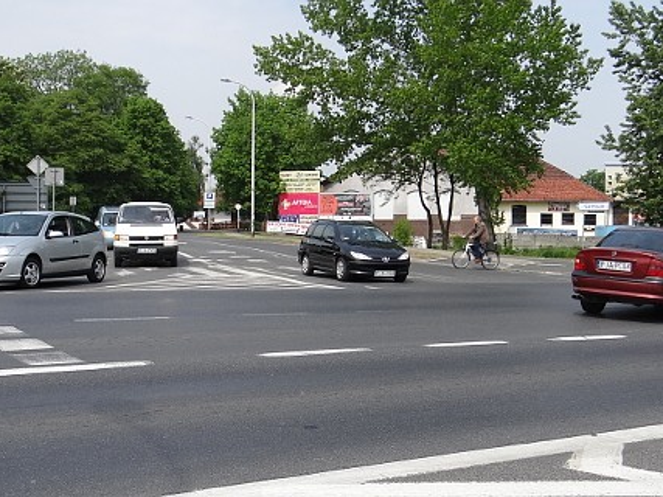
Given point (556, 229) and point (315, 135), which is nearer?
point (315, 135)

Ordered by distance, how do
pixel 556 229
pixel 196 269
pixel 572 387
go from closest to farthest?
pixel 572 387
pixel 196 269
pixel 556 229

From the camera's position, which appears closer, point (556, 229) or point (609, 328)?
point (609, 328)

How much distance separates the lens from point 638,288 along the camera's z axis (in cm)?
1378

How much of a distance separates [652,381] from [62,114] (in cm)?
6837

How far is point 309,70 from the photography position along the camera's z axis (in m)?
41.7

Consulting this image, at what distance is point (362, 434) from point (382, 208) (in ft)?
219

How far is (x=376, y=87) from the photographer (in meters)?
40.7

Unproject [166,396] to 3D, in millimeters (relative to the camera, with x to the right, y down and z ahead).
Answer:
(-1351, 1218, 7433)

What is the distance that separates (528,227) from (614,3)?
2759 cm

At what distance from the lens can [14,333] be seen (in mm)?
10945

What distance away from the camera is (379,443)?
6102 millimetres

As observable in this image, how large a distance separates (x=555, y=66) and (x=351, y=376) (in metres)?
31.9

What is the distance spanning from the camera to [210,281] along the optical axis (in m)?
21.2

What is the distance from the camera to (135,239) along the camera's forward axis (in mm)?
26269

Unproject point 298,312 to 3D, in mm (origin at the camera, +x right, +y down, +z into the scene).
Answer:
(-512, 1014, 14212)

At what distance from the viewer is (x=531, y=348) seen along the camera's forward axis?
1071cm

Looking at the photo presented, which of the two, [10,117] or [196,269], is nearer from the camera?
[196,269]

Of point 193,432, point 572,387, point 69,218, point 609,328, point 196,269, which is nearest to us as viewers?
point 193,432

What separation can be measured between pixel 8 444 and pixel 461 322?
8528 mm

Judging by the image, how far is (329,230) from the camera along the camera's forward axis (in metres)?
23.5

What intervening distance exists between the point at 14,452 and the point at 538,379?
4.95 meters

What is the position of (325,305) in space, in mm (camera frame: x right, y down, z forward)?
(-106, 983, 15659)
